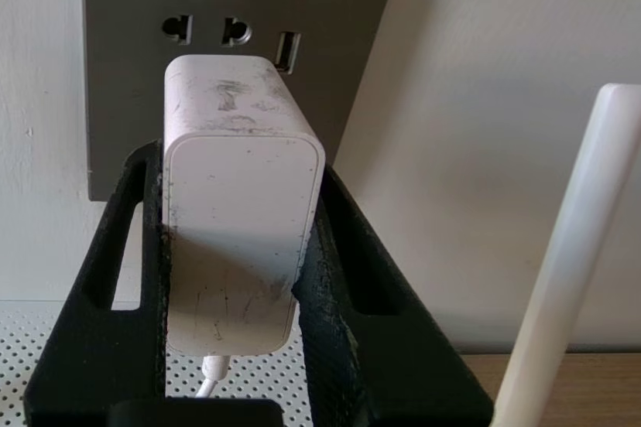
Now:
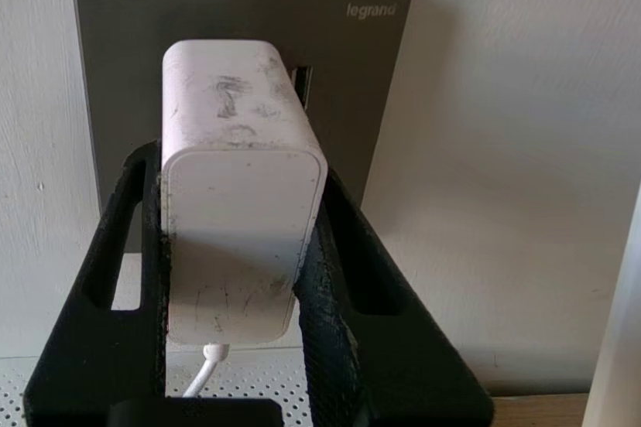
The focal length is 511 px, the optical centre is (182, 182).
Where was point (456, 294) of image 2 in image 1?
[408, 258]
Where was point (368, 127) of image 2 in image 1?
[346, 95]
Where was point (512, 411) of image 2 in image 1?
hidden
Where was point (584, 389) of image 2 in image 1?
[508, 351]
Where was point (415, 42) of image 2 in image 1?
[394, 18]
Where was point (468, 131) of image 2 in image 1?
[434, 106]
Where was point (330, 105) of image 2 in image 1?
[314, 71]
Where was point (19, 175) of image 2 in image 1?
[10, 120]
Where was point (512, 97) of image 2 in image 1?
[475, 78]
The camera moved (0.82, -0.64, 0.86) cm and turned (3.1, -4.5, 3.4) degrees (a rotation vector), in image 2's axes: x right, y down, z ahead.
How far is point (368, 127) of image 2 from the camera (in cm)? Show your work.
In image 1: (346, 95)
Lens distortion: small
Without the rotation = (346, 95) rotated by (-3.1, 4.5, -3.4) degrees = (385, 110)
Parallax in x = 385 - 368 = 17 px
Pixels from centre = 385 - 182 = 203 px
Depth = (focal length * move right - pixels from centre * move ahead) / parallax = (511 * 0.82 - 203 * 0.86) / 17 = (419.02 - 174.58) / 17 = 244.44 / 17 = 14.4 cm
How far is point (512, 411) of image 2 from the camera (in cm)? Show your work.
In image 1: hidden, so can't triangulate
Estimated depth ~ 22.4 cm
